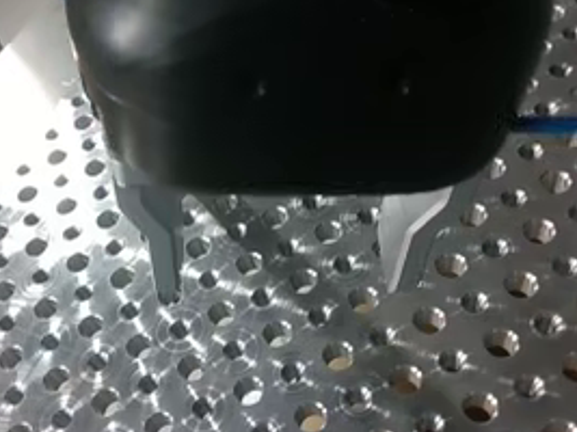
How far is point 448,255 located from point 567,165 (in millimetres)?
50

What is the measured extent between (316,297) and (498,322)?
52mm

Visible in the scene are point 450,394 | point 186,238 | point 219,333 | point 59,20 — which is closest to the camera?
point 450,394

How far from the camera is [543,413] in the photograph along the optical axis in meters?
0.174

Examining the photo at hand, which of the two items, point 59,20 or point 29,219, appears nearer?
point 29,219

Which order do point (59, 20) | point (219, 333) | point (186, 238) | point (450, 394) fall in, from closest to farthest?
1. point (450, 394)
2. point (219, 333)
3. point (186, 238)
4. point (59, 20)

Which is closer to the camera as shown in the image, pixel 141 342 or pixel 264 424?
pixel 264 424

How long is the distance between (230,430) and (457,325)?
72 millimetres

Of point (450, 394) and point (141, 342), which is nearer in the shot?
point (450, 394)

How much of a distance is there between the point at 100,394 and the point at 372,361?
8.3 cm

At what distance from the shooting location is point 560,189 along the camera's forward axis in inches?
8.40

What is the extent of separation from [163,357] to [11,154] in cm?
12.3

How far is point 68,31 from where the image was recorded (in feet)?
1.023

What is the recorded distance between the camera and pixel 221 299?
0.688 feet

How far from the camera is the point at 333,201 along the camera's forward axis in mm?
224

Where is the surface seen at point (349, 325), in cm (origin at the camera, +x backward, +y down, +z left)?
(-19.7, 3.3, -1.8)

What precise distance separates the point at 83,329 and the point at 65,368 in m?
0.014

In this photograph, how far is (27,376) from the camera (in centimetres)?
20.4

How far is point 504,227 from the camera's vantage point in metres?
0.208

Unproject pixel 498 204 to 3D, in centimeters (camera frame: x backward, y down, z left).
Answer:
(-21.3, -0.3, -6.5)

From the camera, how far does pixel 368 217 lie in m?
0.219

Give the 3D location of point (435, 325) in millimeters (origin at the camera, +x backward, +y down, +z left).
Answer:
(-197, 32, -43)

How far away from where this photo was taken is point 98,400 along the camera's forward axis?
0.641ft
